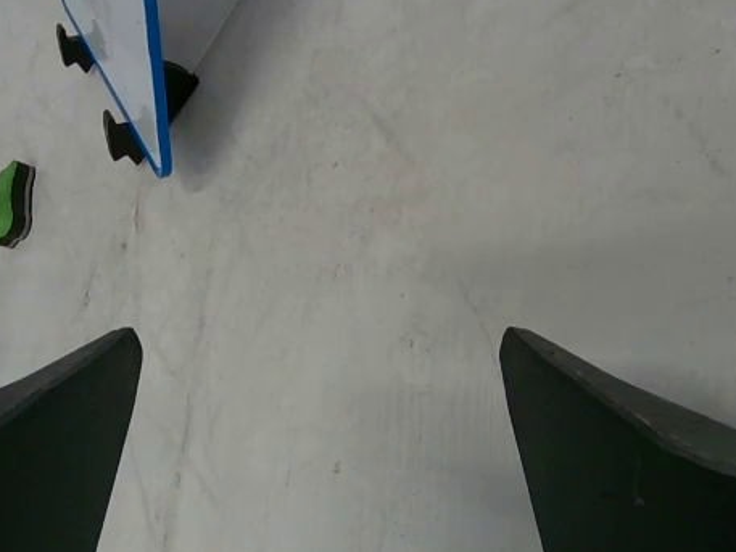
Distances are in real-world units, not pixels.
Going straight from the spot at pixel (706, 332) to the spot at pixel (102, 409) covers 6 inches.
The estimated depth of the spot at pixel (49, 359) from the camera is 17 inches.
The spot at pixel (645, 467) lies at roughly 3 inches from the camera.
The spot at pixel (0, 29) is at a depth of 27 inches.
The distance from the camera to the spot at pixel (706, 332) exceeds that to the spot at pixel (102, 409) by 3 inches.
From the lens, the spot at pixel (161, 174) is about 13 inches away.
